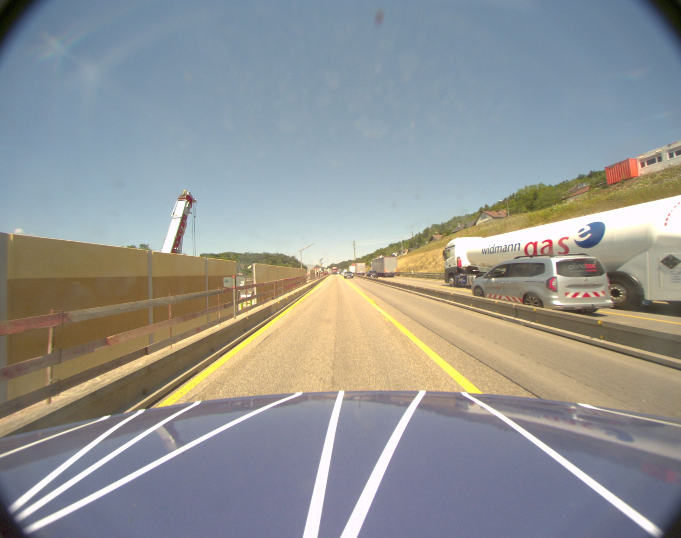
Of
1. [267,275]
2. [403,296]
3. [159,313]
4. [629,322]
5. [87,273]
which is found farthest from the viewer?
[267,275]

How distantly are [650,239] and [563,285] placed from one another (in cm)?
321

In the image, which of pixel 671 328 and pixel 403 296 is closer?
pixel 671 328

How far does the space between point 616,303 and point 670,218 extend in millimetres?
3204

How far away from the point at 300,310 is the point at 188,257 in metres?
8.73

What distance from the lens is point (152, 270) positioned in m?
11.6

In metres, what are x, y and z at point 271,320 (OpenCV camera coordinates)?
(-2.32, 1.62, 7.91)

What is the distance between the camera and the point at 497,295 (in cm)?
891

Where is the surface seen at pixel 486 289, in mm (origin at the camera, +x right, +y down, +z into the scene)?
(5702, 711, 9401)

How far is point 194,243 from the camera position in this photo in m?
24.7

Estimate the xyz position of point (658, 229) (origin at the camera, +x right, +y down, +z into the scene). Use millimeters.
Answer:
(8830, -1168, 6671)

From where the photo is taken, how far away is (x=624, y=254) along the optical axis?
24.5 feet

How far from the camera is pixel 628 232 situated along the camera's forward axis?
735cm

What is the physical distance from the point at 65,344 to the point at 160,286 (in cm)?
457

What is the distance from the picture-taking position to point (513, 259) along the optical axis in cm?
1211

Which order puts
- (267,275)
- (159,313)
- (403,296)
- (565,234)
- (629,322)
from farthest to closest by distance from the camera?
(267,275)
(403,296)
(565,234)
(629,322)
(159,313)

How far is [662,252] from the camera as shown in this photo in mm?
6615

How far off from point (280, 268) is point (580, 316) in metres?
35.6

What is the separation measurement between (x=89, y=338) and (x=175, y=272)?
523 centimetres

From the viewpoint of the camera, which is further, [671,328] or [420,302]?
[420,302]

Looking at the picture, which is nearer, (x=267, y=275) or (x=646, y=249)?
(x=646, y=249)

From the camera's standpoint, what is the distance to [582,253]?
28.6 ft

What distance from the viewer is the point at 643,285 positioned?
22.8ft
